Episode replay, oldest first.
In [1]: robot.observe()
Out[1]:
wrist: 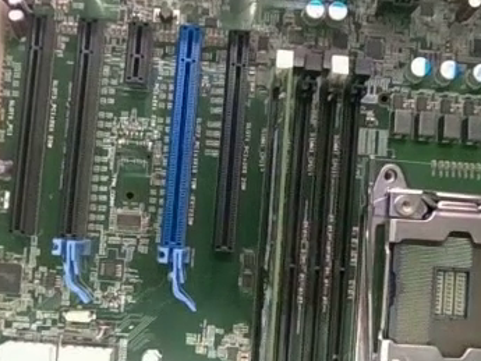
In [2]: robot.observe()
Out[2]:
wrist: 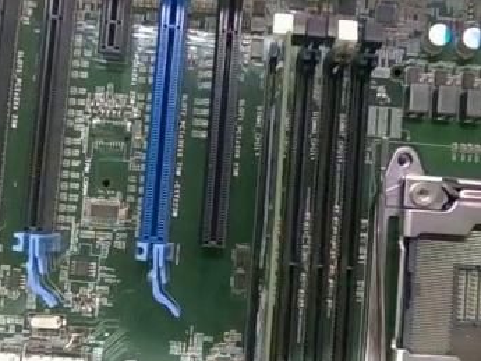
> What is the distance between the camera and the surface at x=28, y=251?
~182 mm
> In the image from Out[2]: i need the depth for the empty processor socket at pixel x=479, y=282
~195 mm
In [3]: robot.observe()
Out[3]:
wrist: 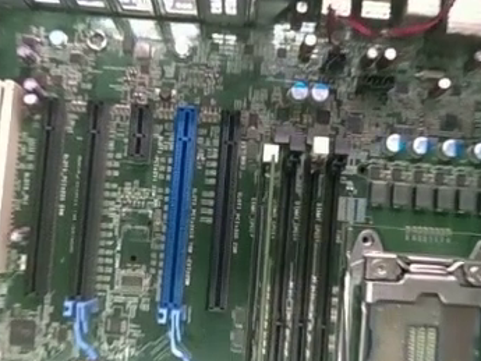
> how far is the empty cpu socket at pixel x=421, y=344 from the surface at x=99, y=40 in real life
~205 mm
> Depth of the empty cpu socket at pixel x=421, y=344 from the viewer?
~247 mm
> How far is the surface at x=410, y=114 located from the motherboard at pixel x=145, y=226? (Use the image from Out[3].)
~135 mm
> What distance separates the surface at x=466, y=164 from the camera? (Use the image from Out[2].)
~201 mm
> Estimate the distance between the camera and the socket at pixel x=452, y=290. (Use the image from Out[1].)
~224 mm
